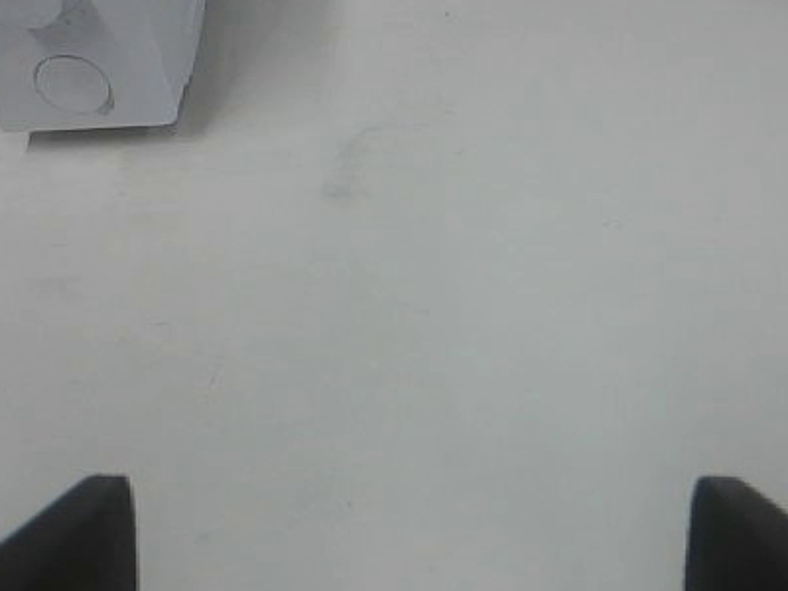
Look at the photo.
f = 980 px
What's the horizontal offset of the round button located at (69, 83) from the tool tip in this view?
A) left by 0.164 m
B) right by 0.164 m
A
